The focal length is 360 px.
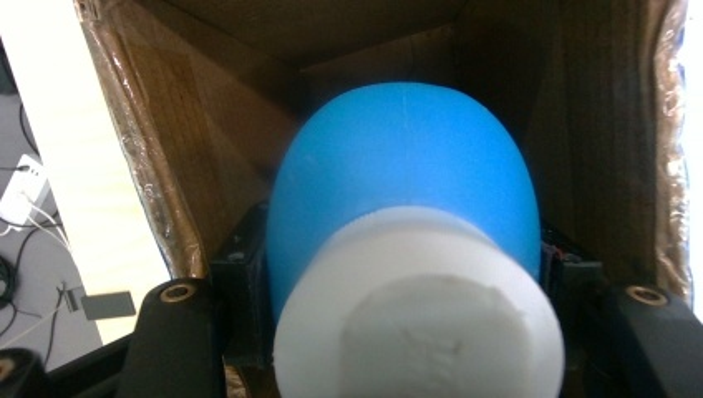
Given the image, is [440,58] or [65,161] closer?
[440,58]

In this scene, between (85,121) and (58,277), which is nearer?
(85,121)

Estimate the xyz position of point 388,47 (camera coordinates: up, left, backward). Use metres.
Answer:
(0.093, -0.023, -0.219)

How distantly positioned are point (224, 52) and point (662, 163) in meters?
0.12

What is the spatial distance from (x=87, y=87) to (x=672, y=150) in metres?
0.33

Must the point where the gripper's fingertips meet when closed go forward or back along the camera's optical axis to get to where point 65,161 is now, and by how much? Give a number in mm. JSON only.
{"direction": "forward", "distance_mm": 164}

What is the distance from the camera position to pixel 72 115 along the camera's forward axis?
26.9 centimetres

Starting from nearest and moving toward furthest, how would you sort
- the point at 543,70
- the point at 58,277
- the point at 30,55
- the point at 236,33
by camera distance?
the point at 543,70, the point at 236,33, the point at 30,55, the point at 58,277

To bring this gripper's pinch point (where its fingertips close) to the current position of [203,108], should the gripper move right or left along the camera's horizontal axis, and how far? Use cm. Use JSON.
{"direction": "left", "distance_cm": 4.9}

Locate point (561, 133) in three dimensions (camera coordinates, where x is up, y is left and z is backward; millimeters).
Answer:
(17, -54, -93)

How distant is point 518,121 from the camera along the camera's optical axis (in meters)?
0.13

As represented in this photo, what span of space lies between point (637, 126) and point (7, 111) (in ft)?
1.63

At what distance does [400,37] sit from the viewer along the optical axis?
211 millimetres

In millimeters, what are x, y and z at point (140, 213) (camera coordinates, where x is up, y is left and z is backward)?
(-11, 164, -278)

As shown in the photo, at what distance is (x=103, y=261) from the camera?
0.29 metres

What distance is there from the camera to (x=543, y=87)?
0.338 feet

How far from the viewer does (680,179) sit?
61mm

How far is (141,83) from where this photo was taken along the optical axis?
0.07 m

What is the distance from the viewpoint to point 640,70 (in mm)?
61

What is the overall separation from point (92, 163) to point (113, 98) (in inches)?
10.12

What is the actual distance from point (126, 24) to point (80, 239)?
288 mm

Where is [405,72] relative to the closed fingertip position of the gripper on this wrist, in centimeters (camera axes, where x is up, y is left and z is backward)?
(8.6, -2.4, -10.9)

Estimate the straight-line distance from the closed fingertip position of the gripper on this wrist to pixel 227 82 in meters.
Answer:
0.07

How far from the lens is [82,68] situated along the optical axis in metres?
0.26

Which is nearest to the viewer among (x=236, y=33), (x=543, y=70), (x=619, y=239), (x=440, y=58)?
(x=619, y=239)

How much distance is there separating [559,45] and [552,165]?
3.1cm
